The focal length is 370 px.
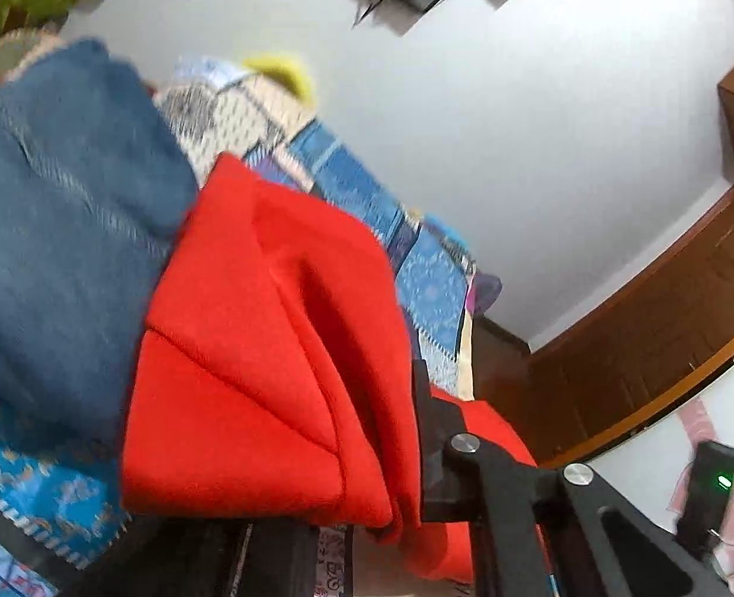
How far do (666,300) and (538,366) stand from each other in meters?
0.917

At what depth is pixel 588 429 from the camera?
163.0 cm

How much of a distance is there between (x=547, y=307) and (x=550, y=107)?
1.211 metres

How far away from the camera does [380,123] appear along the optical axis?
1205 millimetres

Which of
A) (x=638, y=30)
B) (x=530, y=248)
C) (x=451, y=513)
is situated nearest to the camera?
(x=451, y=513)

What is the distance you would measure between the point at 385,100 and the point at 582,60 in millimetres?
787

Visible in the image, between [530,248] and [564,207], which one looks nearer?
[564,207]

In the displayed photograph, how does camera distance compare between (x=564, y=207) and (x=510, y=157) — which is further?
(x=564, y=207)

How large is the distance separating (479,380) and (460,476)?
5.642 ft

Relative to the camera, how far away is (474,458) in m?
0.074

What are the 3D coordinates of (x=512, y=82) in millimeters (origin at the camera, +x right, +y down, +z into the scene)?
(516, -782, 1070)

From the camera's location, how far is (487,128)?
1.214 metres

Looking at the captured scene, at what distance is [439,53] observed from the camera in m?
1.011

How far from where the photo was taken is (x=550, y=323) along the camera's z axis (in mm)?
2075

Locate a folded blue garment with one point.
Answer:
[39, 230]

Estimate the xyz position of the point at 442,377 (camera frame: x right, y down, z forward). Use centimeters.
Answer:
(12.7, 13.5, 59.6)

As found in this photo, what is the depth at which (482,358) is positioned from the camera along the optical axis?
1842mm

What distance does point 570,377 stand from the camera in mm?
1869
